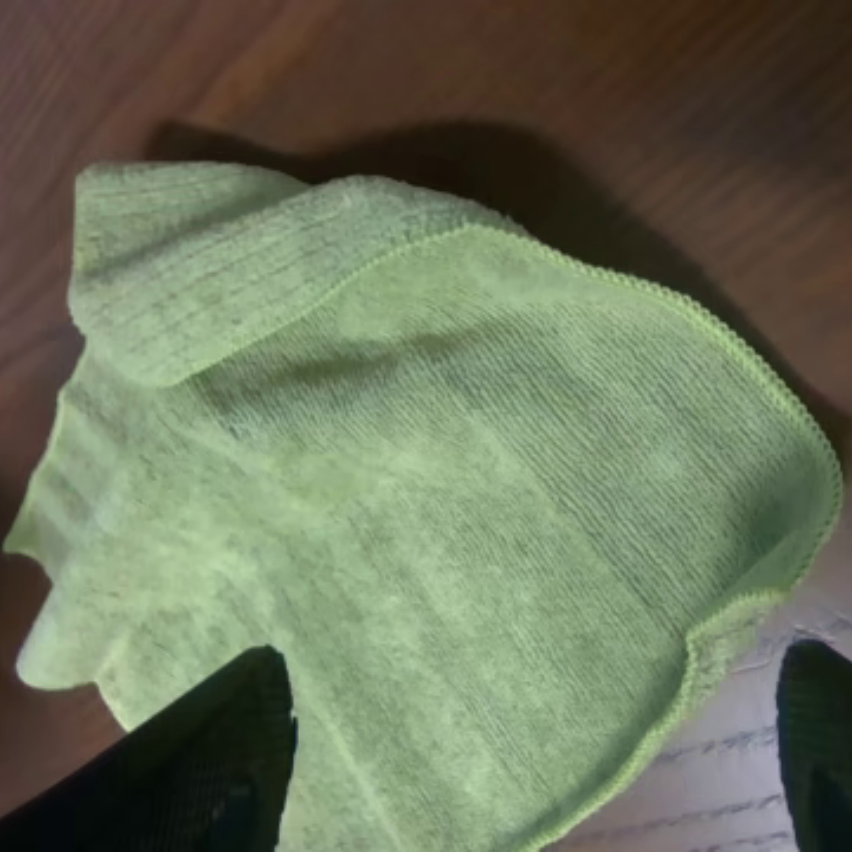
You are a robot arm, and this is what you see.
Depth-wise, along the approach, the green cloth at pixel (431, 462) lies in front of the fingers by 13.8 centimeters.
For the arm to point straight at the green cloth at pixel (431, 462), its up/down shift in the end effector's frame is 3.8 centimeters down.
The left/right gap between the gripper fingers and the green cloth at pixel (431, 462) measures 2.9 centimeters to the left.
